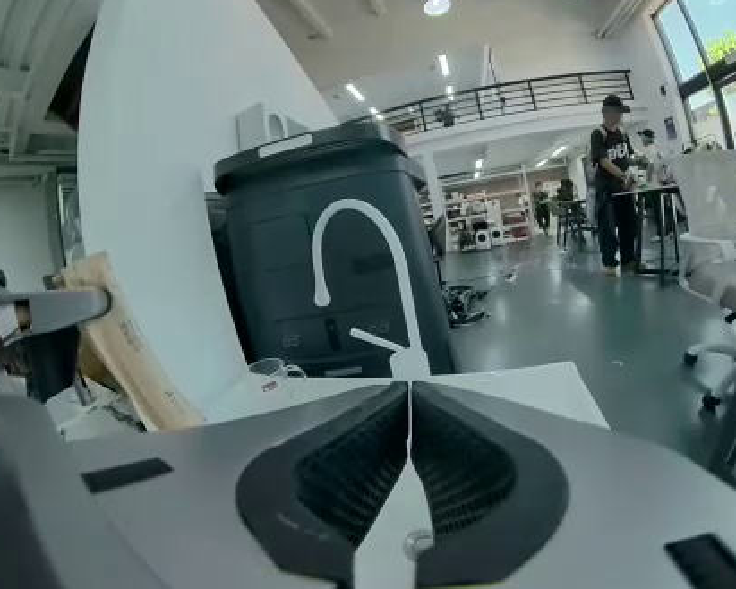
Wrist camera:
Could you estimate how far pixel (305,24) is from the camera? 3.87 meters
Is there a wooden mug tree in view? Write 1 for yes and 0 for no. 0
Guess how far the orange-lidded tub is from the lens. I'd need a view that shows the orange-lidded tub, and this one doesn't.
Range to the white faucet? 0.37 meters
